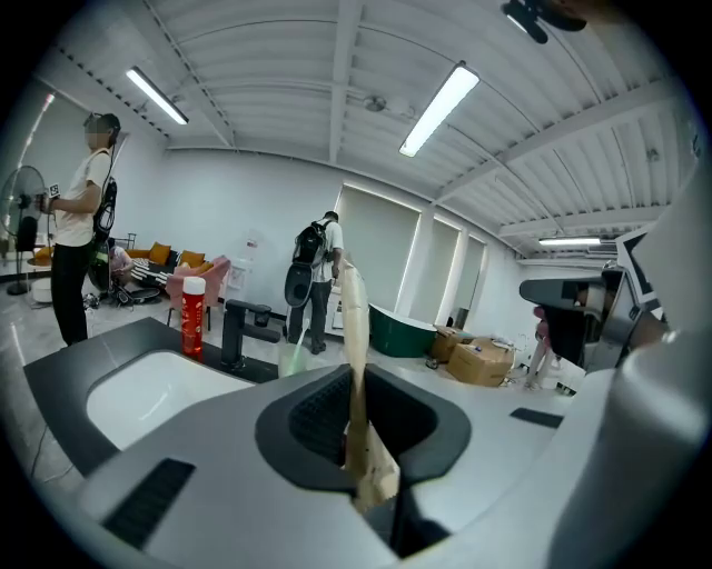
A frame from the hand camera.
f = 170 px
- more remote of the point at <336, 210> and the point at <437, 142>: The point at <336, 210>
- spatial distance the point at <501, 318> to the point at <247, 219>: 5.8 meters
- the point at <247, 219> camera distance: 2.4 meters
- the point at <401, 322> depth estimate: 2.3 meters
